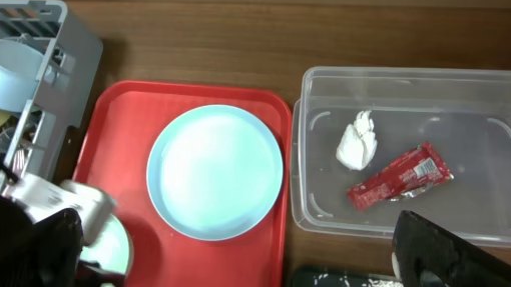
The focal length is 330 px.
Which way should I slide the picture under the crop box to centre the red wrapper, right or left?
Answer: Left.
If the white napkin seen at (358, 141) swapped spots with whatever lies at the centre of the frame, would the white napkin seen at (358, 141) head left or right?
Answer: Left.
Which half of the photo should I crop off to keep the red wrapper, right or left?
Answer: Left.
